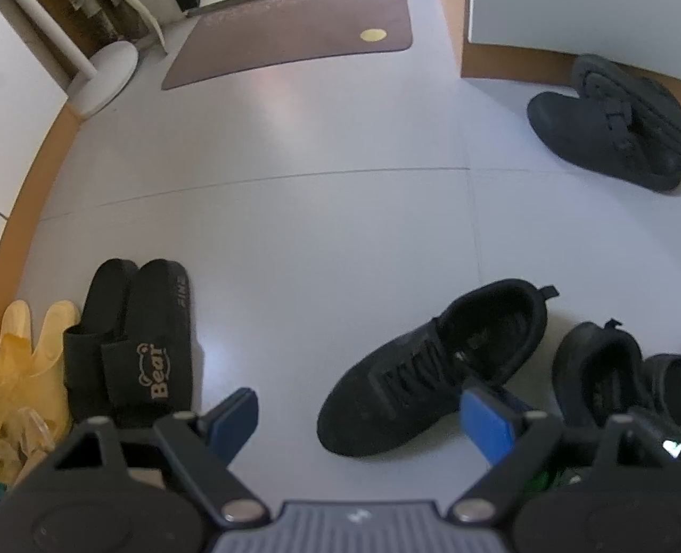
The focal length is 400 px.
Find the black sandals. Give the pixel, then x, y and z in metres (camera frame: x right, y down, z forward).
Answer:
(613, 134), at (0.408, -0.224, 0.461)

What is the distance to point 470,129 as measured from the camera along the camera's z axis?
1.912 feet

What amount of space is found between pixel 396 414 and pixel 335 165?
0.387m

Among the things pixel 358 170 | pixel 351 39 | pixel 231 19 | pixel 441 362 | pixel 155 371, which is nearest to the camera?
pixel 441 362

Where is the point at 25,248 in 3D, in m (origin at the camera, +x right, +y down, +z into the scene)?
(-0.710, -0.076, 0.670)

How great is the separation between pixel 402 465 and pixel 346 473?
67 mm

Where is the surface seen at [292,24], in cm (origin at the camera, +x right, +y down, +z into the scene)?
(-12.3, -60.8, 80.1)

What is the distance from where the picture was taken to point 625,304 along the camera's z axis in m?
0.430

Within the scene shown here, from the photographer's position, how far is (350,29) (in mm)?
752

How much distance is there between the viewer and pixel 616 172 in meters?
0.493

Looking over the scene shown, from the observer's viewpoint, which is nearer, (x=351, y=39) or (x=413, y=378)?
(x=413, y=378)

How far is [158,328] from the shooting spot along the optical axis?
492 millimetres

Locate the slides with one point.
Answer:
(136, 339)

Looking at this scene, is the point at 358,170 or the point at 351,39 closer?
the point at 358,170

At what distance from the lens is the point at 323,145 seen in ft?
2.025

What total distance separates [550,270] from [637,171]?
0.244 meters

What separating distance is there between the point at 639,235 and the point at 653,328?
0.146 metres

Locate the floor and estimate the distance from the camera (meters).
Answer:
(309, 224), 0.559 meters

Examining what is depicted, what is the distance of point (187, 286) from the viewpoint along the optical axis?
0.543 metres

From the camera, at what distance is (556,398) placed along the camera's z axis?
0.403 metres
